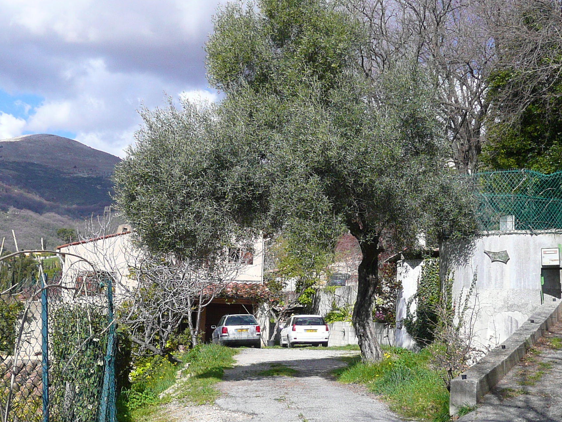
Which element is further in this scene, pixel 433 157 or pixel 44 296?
pixel 433 157

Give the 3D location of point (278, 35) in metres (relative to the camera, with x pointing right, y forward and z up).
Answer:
(-0.04, 14.50, 3.77)

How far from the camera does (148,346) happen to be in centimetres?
1365

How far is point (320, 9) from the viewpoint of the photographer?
47.4 feet

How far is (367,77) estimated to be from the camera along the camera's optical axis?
16699mm

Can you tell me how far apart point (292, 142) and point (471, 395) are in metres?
5.42

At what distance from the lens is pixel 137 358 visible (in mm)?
13369

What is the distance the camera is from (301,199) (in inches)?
437

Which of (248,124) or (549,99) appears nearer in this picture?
(248,124)

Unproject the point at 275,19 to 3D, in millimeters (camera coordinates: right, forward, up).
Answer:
(-111, 14490, 4116)

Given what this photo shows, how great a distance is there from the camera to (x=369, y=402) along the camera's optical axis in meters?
10.1

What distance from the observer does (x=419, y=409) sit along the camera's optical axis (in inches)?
343

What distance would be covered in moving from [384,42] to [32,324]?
64.5 feet

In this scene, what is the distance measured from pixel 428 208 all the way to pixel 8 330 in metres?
9.17

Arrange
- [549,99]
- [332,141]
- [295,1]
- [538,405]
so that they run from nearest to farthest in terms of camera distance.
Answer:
1. [538,405]
2. [332,141]
3. [295,1]
4. [549,99]

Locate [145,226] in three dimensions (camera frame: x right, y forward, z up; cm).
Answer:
(-246, 1209, -29)

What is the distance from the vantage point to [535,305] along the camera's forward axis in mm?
12049

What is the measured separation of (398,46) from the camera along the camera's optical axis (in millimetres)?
21816

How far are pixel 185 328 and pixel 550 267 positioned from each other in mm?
13994

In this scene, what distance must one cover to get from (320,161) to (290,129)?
1.02m

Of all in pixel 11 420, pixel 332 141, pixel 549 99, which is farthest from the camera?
pixel 549 99

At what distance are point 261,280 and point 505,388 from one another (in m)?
22.8
